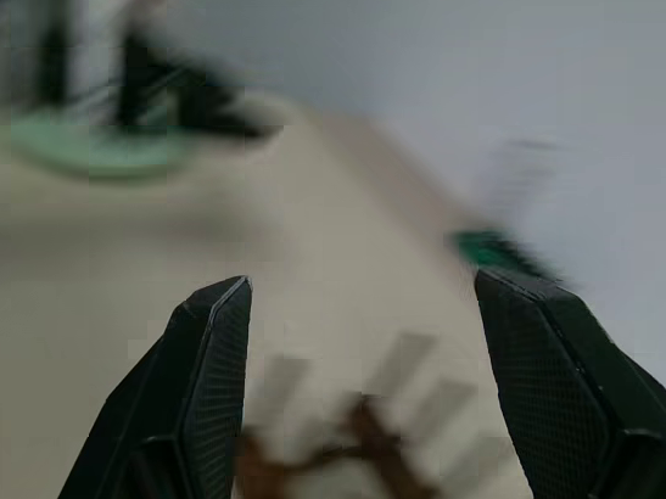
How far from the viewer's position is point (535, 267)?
0.640m

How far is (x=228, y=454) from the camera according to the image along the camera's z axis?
0.079 meters

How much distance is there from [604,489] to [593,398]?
0.039ft

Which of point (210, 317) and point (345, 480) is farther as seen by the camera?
point (345, 480)

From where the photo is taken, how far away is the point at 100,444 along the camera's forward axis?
5.9 cm

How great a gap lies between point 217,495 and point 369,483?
10.04 inches

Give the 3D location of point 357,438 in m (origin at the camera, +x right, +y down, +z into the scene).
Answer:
(0.016, 0.125, 0.315)

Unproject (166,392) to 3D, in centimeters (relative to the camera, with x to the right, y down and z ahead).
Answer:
(-2.3, 1.9, 6.4)

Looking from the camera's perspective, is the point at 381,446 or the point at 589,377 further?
the point at 381,446

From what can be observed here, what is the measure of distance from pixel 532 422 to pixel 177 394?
0.056 metres

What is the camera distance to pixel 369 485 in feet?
0.978

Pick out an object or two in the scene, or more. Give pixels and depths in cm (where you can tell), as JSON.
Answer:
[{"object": "wooden dish rack", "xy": [347, 453], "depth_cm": 30.5}, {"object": "green plate", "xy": [98, 152]}]

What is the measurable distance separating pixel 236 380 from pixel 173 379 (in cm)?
2.2

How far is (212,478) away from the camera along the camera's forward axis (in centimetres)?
7.0

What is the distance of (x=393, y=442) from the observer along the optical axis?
0.315 metres

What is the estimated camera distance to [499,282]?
9.2cm

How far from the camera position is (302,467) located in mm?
285
